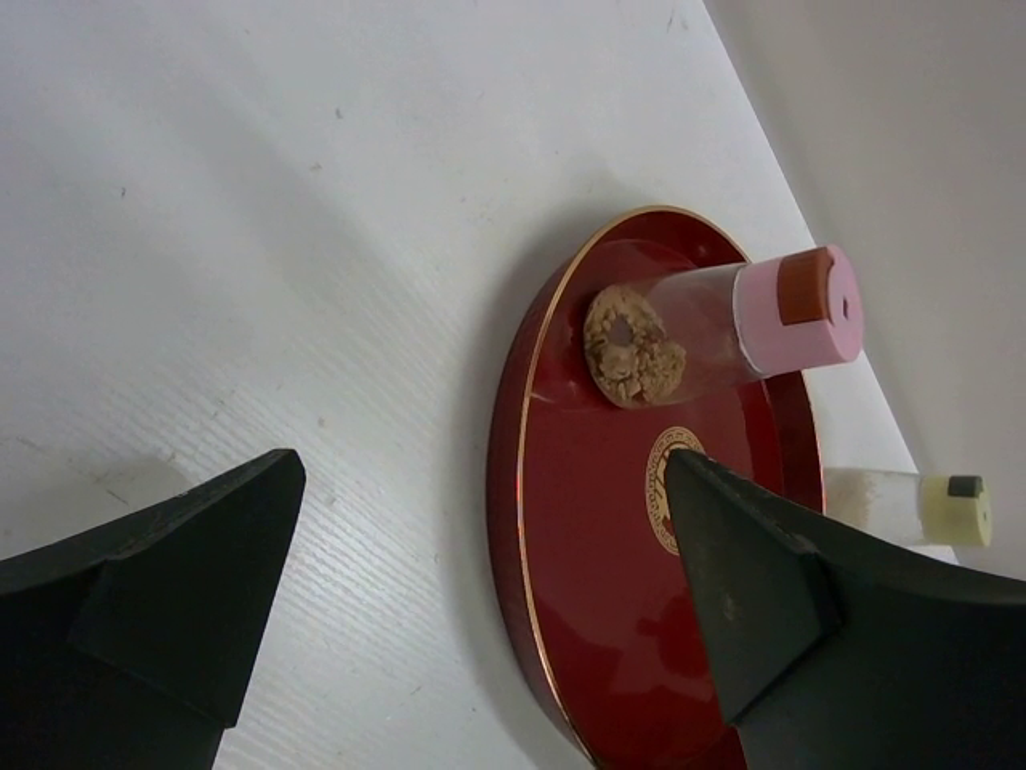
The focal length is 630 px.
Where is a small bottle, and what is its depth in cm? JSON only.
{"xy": [678, 337], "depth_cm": 27.0}
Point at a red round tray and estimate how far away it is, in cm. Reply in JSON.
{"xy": [585, 565], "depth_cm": 28.1}
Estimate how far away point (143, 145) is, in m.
0.176
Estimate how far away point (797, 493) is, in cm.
43.4
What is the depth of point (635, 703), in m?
0.295
